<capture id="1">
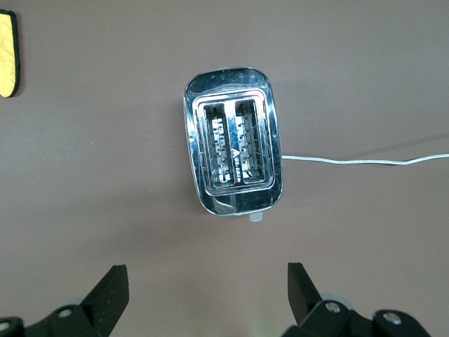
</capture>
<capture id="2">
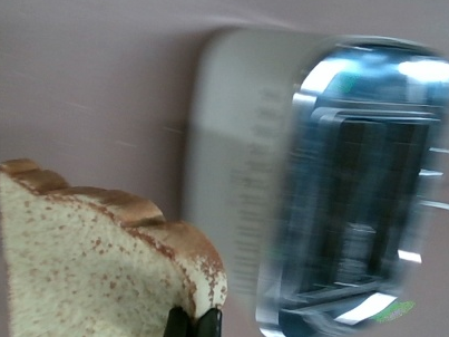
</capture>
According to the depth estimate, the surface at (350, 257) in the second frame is 34.6 cm from the camera.
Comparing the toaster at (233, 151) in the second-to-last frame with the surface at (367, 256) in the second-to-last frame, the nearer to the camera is the toaster at (233, 151) in the second-to-last frame.
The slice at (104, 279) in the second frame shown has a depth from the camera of 16.8 cm.
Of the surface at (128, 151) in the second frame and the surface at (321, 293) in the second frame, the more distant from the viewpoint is the surface at (128, 151) in the second frame.
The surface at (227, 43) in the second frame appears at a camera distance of 39.5 cm.
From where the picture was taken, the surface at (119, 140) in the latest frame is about 41.1 cm away.
